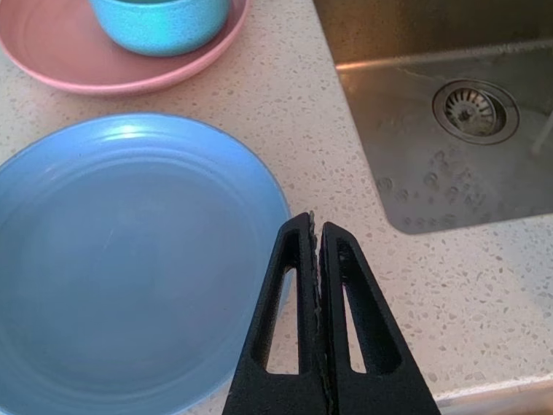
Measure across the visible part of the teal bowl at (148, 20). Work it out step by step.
True size ≈ 9.5 cm
Opposite edges: (98, 20), (225, 20)
Size in the image = 225 - 98 = 127 px
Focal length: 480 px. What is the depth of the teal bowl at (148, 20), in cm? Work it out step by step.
Distance from the camera = focal length · true size / size in the image = 480 · 9.5 / 127 = 35.9 cm
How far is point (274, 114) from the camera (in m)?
0.360
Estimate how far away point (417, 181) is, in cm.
60.7
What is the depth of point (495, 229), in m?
0.310
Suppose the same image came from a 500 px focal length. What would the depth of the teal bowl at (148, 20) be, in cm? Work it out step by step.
Distance from the camera = focal length · true size / size in the image = 500 · 9.5 / 127 = 37.4 cm
